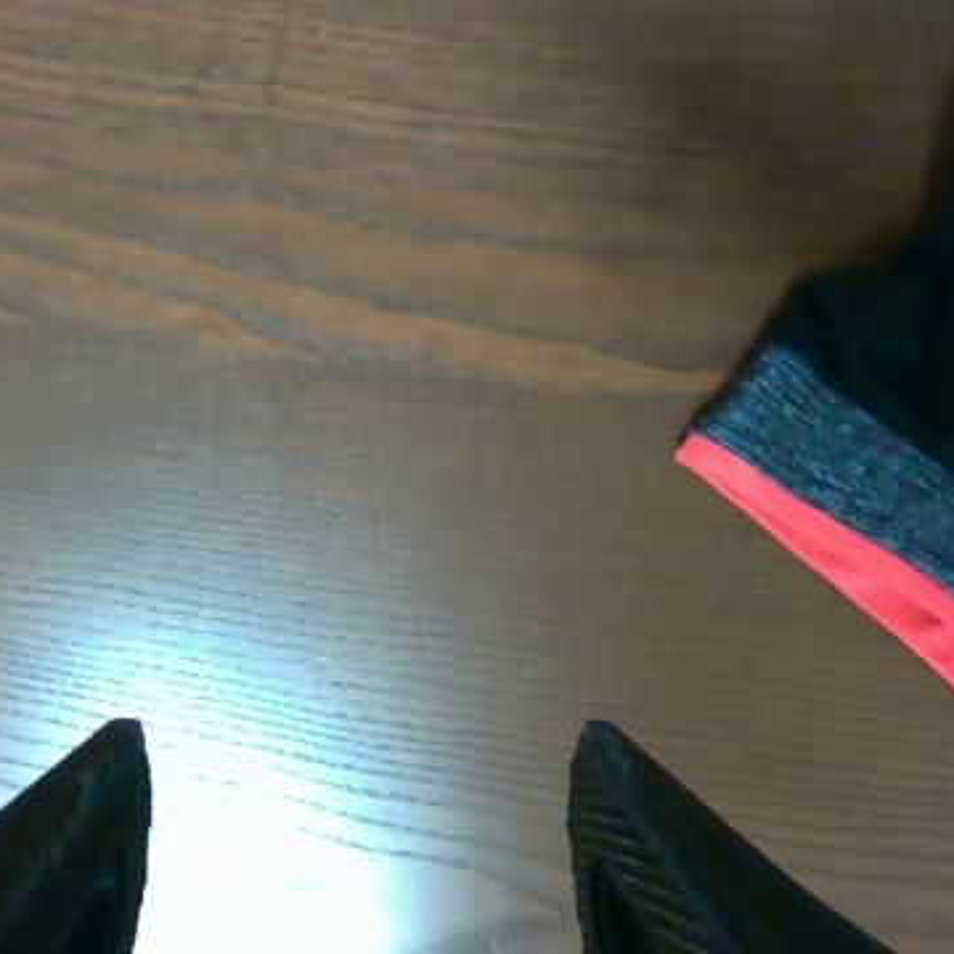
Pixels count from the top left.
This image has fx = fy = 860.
Q: Lateral shift needed to align the end effector with the hemmed pink cloth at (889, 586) (centimeters)? Don't use digits.
A: Right: seventeen centimetres
Q: In gripper-forward terms, how far away is the hemmed pink cloth from the tips (centimeters)? Don't use digits.
A: Sixteen centimetres
